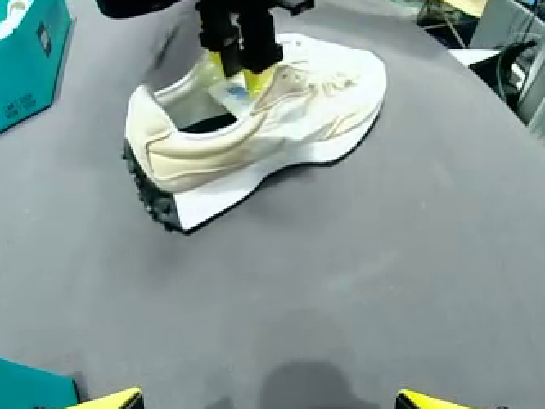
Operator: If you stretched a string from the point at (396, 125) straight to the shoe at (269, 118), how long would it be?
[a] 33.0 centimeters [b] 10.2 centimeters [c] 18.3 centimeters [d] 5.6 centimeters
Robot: c
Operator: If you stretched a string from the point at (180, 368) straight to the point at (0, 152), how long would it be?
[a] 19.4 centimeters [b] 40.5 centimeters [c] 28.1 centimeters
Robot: b
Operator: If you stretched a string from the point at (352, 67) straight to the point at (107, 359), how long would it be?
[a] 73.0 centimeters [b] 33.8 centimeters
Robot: b
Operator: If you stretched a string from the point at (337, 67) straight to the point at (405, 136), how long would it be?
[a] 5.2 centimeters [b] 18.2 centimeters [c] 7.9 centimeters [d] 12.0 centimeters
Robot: d
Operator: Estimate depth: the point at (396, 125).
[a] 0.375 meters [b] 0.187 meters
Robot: a
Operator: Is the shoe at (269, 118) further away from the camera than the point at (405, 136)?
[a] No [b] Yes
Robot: a
